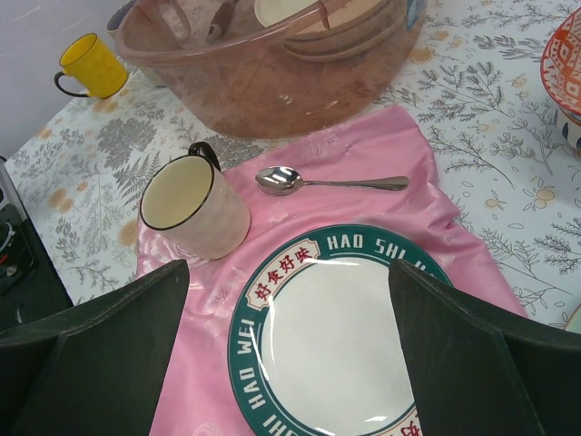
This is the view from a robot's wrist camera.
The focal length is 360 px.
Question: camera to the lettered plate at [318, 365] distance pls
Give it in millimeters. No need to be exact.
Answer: Depth: 299 mm.

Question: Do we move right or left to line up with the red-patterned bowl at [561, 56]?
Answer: Should be right.

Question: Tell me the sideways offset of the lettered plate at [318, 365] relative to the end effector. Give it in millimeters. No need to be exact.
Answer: Roughly 24 mm right.

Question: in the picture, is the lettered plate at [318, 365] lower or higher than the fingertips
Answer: The lettered plate at [318, 365] is lower in the picture.

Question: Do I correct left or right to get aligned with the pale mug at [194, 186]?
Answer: It's left for the pale mug at [194, 186].

